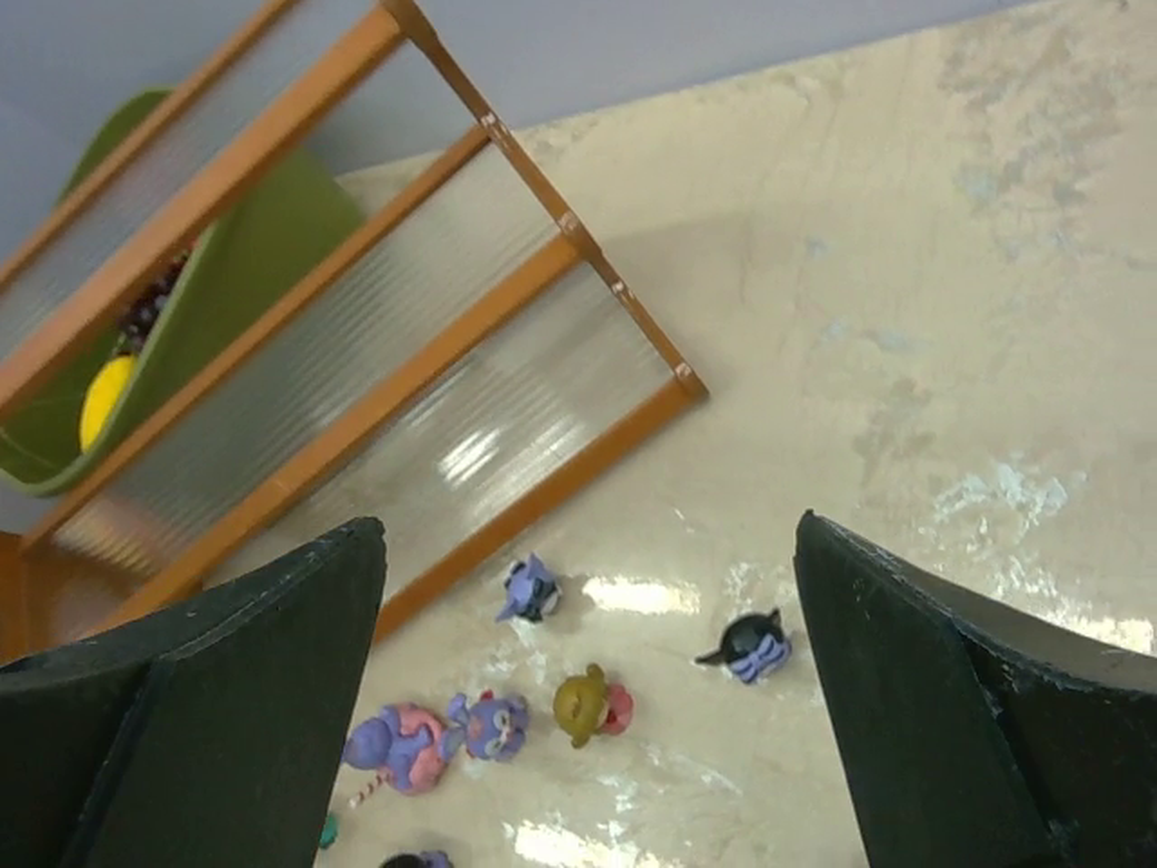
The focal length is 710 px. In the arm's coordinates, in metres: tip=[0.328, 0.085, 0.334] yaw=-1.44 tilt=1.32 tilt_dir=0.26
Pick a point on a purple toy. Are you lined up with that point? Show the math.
Purple toy: at (532, 586)
Spot straight below the gripper: (826, 675)
Offset right in the image ≈ -0.177 m
Offset up in the image ≈ 0.061 m
Image right, in the arm's axes = (cos(yaw), sin(yaw)) = (cos(-1.44), sin(-1.44)) = (0.130, -0.991)
Image up, in the arm's axes = (-sin(yaw), cos(yaw)) = (0.991, 0.130)
Move = offset right × image right + offset up × image up = -0.177 × (0.130, -0.991) + 0.061 × (0.991, 0.130) = (0.037, 0.183) m
Goal = tip + move = (0.328, 0.085) + (0.037, 0.183) = (0.365, 0.268) m
Distance to move = √(0.037² + 0.183²) = 0.187 m
Lined up (within 0.02 m)? 0.187 ≥ 0.02, so no
